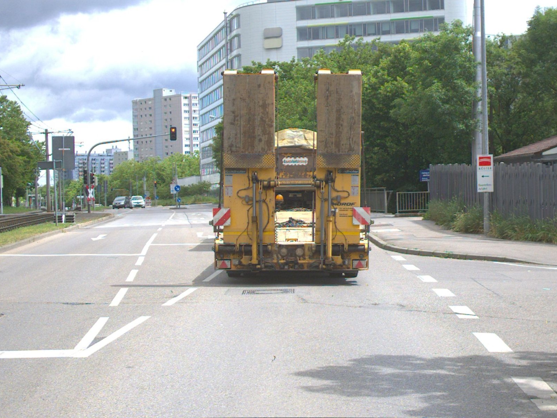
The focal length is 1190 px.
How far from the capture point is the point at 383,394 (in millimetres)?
9032

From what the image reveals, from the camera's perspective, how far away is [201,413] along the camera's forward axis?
27.0 ft

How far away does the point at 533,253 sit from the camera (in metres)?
27.1

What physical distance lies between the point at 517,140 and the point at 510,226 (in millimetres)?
24391

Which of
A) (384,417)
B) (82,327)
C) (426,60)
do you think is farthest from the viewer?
(426,60)

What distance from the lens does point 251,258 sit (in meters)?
19.1

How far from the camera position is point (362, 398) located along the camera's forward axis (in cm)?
878

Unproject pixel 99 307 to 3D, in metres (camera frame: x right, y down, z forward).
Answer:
(-2.35, 1.28, 15.65)

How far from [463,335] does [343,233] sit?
636 centimetres

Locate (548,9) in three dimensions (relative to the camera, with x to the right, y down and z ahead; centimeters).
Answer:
(1225, -900, 5396)

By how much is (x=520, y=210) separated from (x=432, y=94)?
2123 centimetres

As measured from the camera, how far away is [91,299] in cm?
1668

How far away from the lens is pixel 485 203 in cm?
3393

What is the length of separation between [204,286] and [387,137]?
4178 cm

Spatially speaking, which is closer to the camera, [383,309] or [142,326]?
[142,326]

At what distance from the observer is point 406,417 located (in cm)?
810

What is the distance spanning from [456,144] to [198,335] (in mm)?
41718

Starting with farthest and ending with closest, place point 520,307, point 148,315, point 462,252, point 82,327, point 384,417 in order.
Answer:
1. point 462,252
2. point 520,307
3. point 148,315
4. point 82,327
5. point 384,417

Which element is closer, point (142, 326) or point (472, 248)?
point (142, 326)

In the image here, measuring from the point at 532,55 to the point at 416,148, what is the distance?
8.12 metres

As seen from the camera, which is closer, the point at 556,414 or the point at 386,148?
the point at 556,414

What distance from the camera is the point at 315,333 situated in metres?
12.6

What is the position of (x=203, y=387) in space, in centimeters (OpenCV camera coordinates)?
(-58, 138, 929)
